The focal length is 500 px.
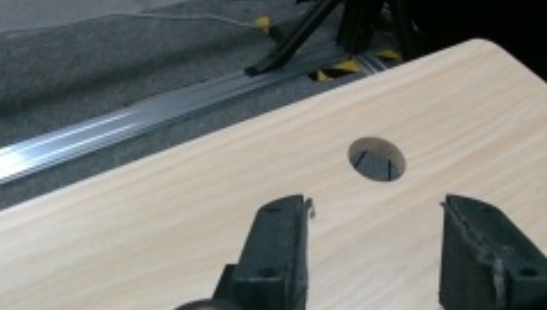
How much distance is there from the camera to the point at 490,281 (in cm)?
7.3

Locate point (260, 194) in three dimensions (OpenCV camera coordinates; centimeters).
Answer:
(-0.8, 2.9, 36.6)

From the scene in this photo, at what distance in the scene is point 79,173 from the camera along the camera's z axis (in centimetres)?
114.9

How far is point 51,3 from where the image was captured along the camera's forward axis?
152.3 centimetres

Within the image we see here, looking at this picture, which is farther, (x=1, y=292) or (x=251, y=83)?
(x=251, y=83)

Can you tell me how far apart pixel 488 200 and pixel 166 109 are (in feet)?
3.325

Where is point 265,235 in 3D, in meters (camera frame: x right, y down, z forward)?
(-0.001, 0.015, 0.090)

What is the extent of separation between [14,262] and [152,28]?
129.0cm

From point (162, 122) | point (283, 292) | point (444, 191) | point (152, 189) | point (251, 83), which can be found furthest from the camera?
point (251, 83)

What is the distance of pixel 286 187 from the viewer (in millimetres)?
373

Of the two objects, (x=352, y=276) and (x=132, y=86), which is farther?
(x=132, y=86)

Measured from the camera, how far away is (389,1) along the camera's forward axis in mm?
1382

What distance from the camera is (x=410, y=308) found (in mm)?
316

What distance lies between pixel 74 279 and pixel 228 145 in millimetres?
146

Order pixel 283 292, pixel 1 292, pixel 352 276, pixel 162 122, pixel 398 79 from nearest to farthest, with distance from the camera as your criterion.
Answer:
pixel 283 292 → pixel 1 292 → pixel 352 276 → pixel 398 79 → pixel 162 122

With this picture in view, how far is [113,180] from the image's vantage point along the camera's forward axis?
35.9 centimetres

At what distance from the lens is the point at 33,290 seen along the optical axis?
0.299 metres

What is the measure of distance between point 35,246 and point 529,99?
456 mm

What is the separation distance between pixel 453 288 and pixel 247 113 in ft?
4.121

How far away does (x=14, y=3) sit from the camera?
1.496m

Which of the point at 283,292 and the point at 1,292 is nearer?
the point at 283,292

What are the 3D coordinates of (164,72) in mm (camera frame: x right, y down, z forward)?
(-284, -217, 1400)

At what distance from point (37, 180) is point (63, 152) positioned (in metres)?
0.079
